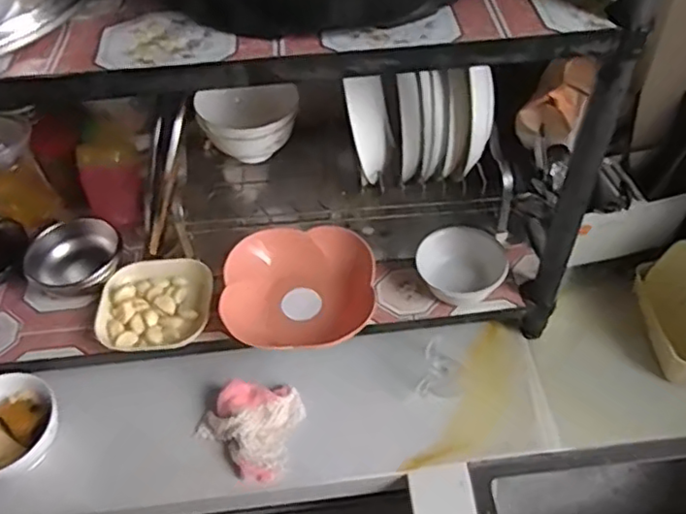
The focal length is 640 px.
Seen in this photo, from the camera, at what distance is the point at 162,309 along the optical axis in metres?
0.801

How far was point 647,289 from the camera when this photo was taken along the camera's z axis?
832mm

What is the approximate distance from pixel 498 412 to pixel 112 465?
1.592ft

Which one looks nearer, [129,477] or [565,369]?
[129,477]

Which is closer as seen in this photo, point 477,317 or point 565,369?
point 477,317

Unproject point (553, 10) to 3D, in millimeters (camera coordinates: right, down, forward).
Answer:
(171, -200, 513)

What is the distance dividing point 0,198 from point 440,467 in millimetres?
736

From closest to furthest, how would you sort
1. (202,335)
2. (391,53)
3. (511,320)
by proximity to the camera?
(391,53) → (202,335) → (511,320)

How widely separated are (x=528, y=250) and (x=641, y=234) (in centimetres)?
15.0

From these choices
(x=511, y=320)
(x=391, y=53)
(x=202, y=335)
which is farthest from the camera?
(x=511, y=320)

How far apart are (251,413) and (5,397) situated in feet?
1.006

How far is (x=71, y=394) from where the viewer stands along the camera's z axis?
81.1cm

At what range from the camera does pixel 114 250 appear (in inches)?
33.07

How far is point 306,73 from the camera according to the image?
1.637 feet

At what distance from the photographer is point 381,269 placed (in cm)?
84.2

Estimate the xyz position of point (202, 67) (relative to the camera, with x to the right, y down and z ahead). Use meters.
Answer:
(-0.109, -0.147, 0.496)

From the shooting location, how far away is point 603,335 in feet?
2.921

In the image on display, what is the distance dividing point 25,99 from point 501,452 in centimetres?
61.8

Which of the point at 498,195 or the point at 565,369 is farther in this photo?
the point at 565,369

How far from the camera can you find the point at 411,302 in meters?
0.814

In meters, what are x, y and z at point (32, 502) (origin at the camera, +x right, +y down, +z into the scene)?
(-0.373, 0.295, 0.771)

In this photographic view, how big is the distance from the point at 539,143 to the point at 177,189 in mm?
457

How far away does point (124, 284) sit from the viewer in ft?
2.670
